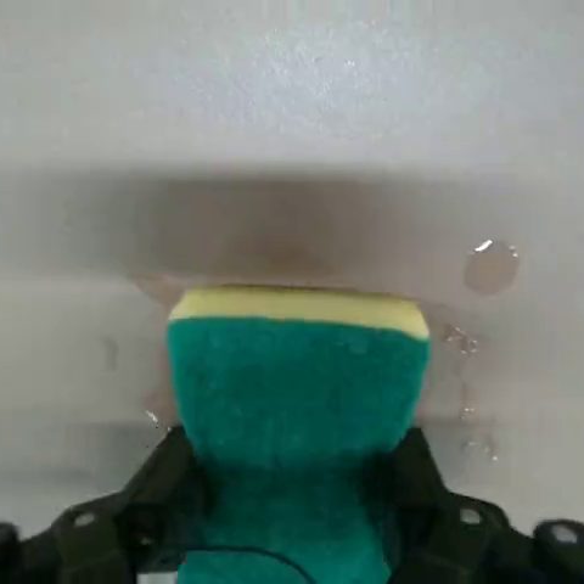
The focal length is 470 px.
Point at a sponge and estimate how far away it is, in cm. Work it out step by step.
Pixel: (297, 382)
Edge pixels: (187, 435), (403, 435)
Size in the image = 403 - 187 = 216 px
Real size ≈ 5.7 cm
Distance = focal length * real size / size in the image = 470 * 5.7 / 216 = 12.4 cm
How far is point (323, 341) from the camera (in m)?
0.117
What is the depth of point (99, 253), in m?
0.141
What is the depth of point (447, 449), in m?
0.167
